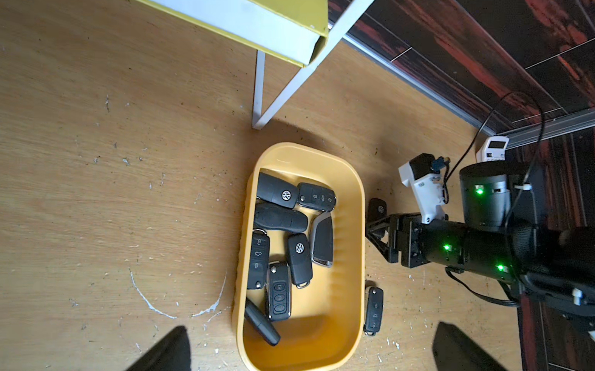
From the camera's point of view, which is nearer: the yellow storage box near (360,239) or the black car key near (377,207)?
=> Pretty sure it's the yellow storage box.
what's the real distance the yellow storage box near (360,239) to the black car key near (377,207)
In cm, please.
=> 11.8 cm or so.
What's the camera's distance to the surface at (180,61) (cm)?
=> Maybe 33.9 cm.
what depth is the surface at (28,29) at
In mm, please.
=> It's 274 mm away.
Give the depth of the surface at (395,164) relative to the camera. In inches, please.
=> It's about 20.3 in away.
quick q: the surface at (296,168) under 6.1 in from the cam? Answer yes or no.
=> no
